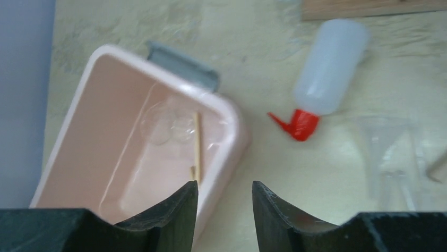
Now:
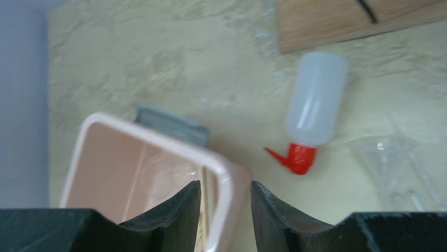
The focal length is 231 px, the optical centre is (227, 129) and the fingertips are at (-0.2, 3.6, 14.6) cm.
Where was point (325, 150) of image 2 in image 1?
[327, 122]
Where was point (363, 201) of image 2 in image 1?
[354, 176]
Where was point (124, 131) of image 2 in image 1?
[135, 66]
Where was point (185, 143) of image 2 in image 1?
[195, 85]
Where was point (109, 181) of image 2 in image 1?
[109, 120]
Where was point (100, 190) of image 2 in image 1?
[99, 128]
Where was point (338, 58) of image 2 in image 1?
[362, 29]
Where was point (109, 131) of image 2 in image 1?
[119, 65]
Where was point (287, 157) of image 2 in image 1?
[290, 123]
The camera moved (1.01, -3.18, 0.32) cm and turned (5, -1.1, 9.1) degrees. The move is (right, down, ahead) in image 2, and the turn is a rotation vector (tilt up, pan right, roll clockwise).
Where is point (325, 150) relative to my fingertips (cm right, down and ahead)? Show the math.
In image 1: (327, 122)
Lens distortion: small
With the camera's turn undone = (327, 122) rotated by (-5, 1.1, -9.1) degrees = (331, 126)
Parallax in y = 126 − 150 = -24 px
Pixels from centre = 126 − 129 = -3 px
Depth = (focal length × move down − pixels from centre × move ahead) ÷ parallax = (231 × (-3.18) − (-3) × 0.32) ÷ (-24) = (-734.58 − (-0.96)) ÷ (-24) = -733.62 ÷ (-24) = 30.6 cm
Right of the camera = (x − centre x) × depth ÷ focal length = (325 − 227) × 30.6 ÷ 231 = 13.0 cm
Down from the camera = (y − centre y) × depth ÷ focal length = (150 − 129) × 30.6 ÷ 231 = 2.8 cm
From the fingertips = (right, down, depth) − fingertips = (13.0, 2.8, 30.6) − (-0.2, 3.6, 14.6) = (13.2, -0.8, 16.0) cm
Between the fingers? no
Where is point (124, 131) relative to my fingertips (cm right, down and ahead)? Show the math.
In image 1: (135, 66)
Lens distortion: small
With the camera's turn undone = (135, 66) rotated by (-5, 1.1, -9.1) degrees = (135, 102)
Parallax in y = 102 − 131 = -29 px
Pixels from centre = 102 − 129 = -27 px
Depth = (focal length × move down − pixels from centre × move ahead) ÷ parallax = (231 × (-3.18) − (-27) × 0.32) ÷ (-29) = (-734.58 − (-8.64)) ÷ (-29) = -725.94 ÷ (-29) = 25.0 cm
Right of the camera = (x − centre x) × depth ÷ focal length = (124 − 227) × 25.0 ÷ 231 = -11.1 cm
Down from the camera = (y − centre y) × depth ÷ focal length = (131 − 129) × 25.0 ÷ 231 = 0.2 cm
From the fingertips = (right, down, depth) − fingertips = (-11.1, 0.2, 25.0) − (-0.2, 3.6, 14.6) = (-10.9, -3.4, 10.4) cm
Between the fingers? no
